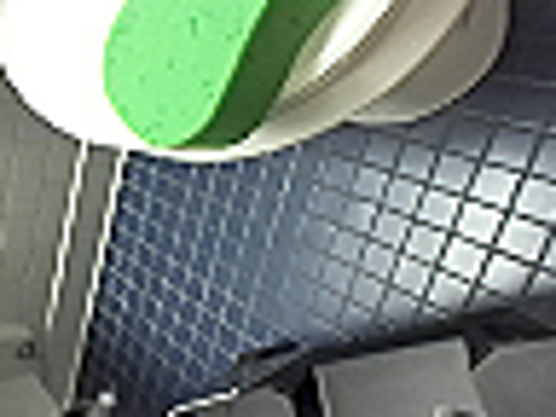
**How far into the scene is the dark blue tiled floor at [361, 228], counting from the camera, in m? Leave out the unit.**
0.795

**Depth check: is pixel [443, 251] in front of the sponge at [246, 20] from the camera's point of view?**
No.

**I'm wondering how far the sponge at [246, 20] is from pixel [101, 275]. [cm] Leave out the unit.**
102.9

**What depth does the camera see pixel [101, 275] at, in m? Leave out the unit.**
1.181

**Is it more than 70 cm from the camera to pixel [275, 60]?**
No.

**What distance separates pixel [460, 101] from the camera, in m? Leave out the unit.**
0.709

